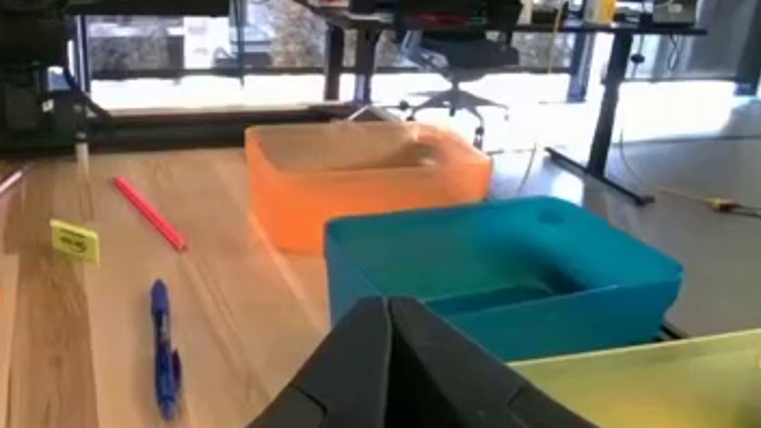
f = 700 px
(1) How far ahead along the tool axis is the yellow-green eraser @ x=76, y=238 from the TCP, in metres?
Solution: Around 0.369 metres to go.
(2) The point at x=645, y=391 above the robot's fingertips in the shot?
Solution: No.
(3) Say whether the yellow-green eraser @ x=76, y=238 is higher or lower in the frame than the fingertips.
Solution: The yellow-green eraser @ x=76, y=238 is higher in the frame.
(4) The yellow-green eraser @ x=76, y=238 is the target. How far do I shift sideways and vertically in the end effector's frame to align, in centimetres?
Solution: Move 19.1 centimetres to the left and 14.5 centimetres down.
